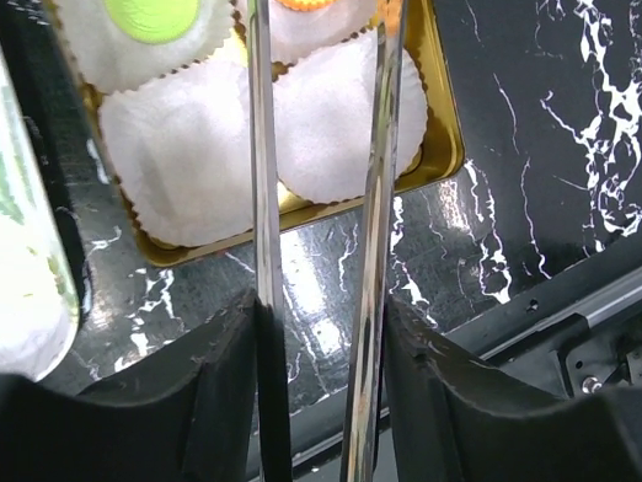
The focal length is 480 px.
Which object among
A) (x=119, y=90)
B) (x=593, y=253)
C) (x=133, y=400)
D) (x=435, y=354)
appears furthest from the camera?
(x=593, y=253)

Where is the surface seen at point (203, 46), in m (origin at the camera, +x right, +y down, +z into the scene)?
(-0.059, -0.098, 0.241)

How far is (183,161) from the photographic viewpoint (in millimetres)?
253

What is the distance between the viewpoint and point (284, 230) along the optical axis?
258 millimetres

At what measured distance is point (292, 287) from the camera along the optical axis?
11.49 inches

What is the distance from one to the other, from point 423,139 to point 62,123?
190 mm

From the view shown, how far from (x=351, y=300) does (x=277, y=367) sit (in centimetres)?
17.9

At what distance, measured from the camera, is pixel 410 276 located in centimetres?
31.0

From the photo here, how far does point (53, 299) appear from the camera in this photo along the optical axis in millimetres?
256

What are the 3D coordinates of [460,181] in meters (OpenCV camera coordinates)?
(0.090, -0.038, 0.306)

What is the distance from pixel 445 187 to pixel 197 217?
154 millimetres

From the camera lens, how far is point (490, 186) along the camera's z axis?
0.312 metres

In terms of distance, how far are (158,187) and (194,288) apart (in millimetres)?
63

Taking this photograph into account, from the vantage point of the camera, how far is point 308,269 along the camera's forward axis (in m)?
0.292

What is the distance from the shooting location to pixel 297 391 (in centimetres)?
30.6

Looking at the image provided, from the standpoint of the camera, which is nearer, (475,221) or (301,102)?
(301,102)

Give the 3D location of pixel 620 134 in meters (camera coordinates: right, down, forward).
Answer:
(0.211, -0.075, 0.330)

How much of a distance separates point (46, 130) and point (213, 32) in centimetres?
9.9

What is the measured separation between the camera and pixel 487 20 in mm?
291

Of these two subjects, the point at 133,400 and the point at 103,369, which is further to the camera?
the point at 103,369

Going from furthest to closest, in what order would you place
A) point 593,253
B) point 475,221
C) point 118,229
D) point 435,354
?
point 593,253 → point 475,221 → point 118,229 → point 435,354

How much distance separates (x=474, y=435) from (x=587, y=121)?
0.326 m

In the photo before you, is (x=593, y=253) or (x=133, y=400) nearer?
(x=133, y=400)
